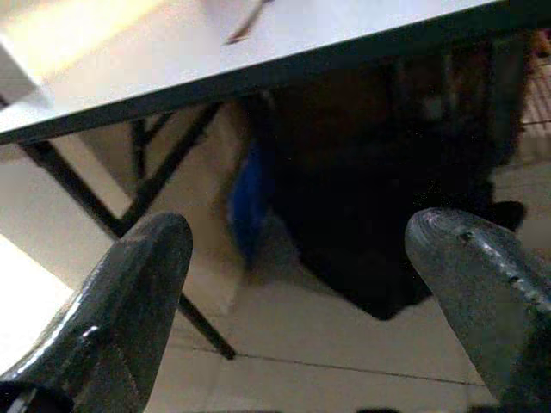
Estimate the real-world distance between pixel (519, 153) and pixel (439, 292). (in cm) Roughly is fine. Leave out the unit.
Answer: 111
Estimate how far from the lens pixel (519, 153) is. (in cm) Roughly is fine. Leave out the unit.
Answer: 98
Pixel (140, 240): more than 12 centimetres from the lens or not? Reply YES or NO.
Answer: NO
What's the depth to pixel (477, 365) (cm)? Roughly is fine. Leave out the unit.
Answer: 8
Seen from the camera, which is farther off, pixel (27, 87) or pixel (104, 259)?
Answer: pixel (27, 87)
